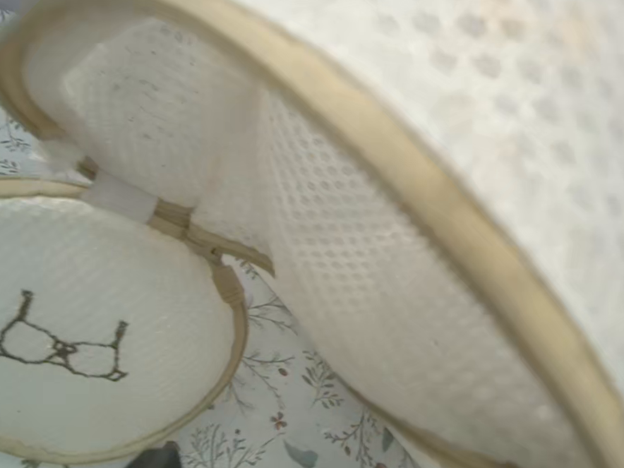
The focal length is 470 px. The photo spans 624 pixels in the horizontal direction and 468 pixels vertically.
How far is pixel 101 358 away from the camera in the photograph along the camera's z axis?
0.763ft

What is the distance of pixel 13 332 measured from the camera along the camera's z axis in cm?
22.1

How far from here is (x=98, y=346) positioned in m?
0.228

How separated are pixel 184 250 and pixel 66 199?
43 millimetres

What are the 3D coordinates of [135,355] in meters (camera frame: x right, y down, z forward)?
(-0.078, 0.051, 0.234)

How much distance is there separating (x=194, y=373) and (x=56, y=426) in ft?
0.256

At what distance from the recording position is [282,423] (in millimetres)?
369

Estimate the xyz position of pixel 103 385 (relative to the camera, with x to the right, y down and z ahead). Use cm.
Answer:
(-9.7, 6.7, 24.6)

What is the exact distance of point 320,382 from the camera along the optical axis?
405 millimetres

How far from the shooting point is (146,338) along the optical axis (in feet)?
0.746

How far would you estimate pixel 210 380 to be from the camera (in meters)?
0.259

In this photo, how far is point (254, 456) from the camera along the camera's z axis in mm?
345

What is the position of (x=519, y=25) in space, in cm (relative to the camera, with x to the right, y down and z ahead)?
(2.8, -2.6, 5.9)

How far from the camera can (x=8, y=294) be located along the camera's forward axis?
208 mm
